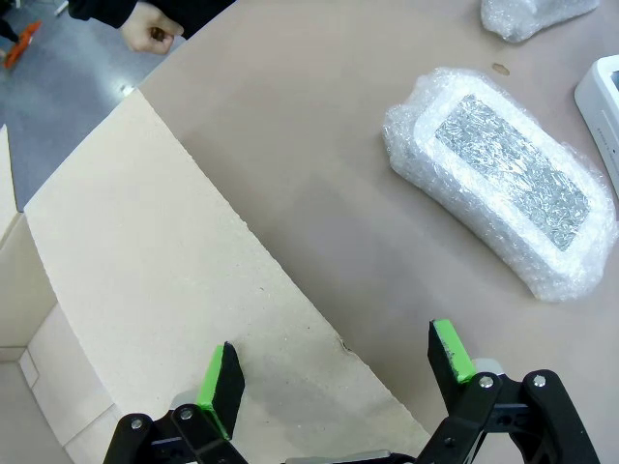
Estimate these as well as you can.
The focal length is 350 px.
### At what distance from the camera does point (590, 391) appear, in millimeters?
172

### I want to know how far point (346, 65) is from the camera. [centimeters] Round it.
24

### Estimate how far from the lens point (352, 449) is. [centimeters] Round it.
13

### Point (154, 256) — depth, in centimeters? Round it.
15

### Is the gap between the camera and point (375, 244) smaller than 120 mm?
No

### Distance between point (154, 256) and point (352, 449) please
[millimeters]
125

